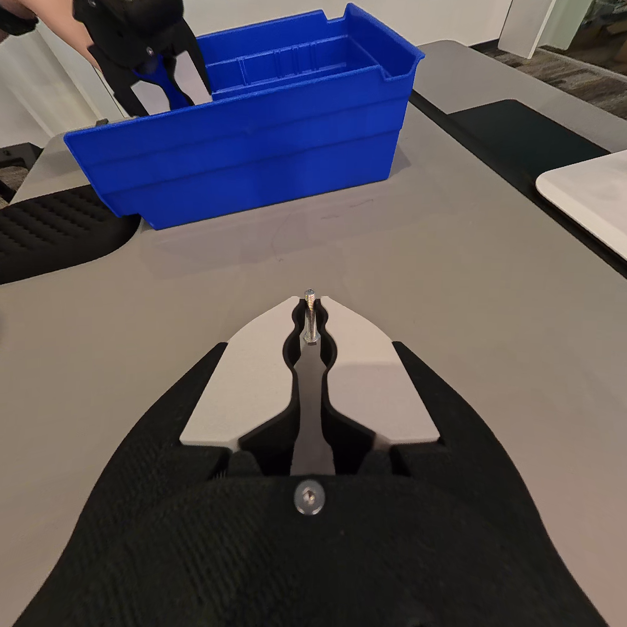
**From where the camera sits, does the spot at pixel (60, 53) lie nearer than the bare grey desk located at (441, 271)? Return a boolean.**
False

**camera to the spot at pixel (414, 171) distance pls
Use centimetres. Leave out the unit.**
29.4

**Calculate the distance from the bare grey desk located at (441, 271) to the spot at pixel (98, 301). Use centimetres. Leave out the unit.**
30.5

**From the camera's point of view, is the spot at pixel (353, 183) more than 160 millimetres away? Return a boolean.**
True

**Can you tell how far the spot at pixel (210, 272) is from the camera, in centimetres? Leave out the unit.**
24.6

